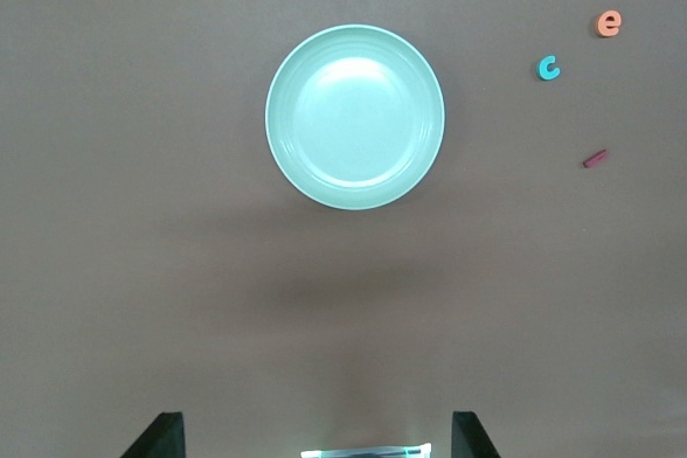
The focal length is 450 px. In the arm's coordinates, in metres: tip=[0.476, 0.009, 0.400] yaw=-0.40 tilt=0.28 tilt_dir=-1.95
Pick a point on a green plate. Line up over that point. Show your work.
Green plate: pixel (356, 116)
Spot straight below the gripper: (335, 183)
Offset right in the image ≈ 0.027 m
Offset up in the image ≈ 0.075 m
Image right, in the arm's axes = (cos(yaw), sin(yaw)) = (cos(-0.40), sin(-0.40)) = (0.921, -0.389)
Image up, in the arm's axes = (-sin(yaw), cos(yaw)) = (0.389, 0.921)
Move = offset right × image right + offset up × image up = 0.027 × (0.921, -0.389) + 0.075 × (0.389, 0.921) = (0.054, 0.059) m
New position = tip + move = (0.476, 0.009) + (0.054, 0.059) = (0.530, 0.068) m
Length of the move = √(0.054² + 0.059²) = 0.080 m
Already lined up (within 0.02 m)? 0.080 ≥ 0.02, so no
